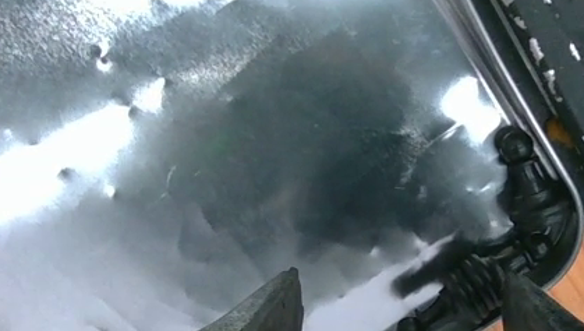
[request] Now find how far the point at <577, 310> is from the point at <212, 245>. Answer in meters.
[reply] 0.106 metres
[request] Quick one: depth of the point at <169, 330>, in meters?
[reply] 0.176 metres
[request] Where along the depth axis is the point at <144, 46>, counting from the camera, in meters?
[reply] 0.152 metres
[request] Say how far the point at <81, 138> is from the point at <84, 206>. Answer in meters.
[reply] 0.018 metres
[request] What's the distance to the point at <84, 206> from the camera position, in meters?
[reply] 0.166 metres
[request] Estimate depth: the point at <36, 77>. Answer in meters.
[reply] 0.158 metres
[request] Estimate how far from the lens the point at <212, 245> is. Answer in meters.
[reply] 0.166 metres
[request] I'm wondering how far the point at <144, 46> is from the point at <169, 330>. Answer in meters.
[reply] 0.077 metres
